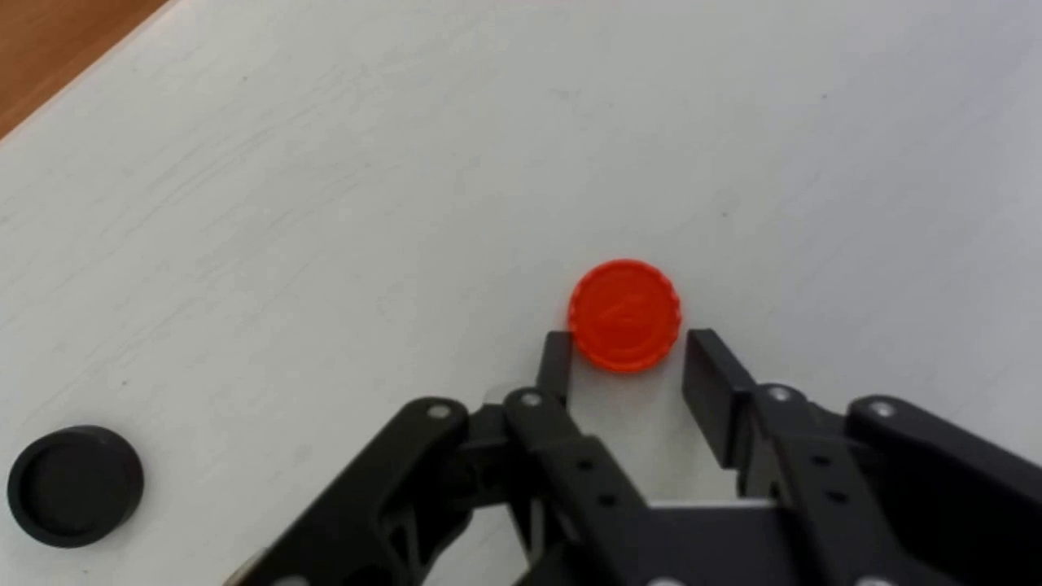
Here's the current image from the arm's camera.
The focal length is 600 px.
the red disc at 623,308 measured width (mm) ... 31
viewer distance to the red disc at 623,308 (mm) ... 166
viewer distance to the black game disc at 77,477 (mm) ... 158
